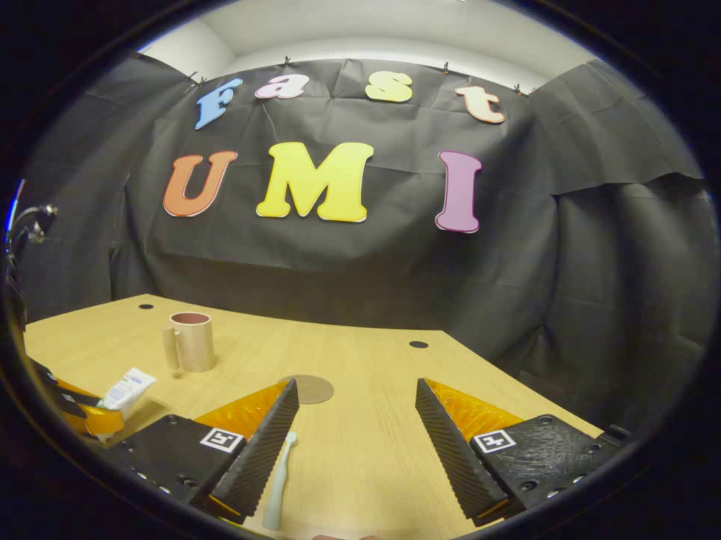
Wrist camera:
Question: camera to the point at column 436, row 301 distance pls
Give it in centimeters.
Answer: 76 cm

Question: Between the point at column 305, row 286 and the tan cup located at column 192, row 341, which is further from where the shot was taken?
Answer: the point at column 305, row 286

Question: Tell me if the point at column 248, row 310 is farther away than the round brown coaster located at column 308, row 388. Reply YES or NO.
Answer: YES

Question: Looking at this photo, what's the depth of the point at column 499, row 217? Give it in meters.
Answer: 0.71 m

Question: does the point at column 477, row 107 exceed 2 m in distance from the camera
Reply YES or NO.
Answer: NO

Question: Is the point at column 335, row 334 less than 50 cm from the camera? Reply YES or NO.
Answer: NO

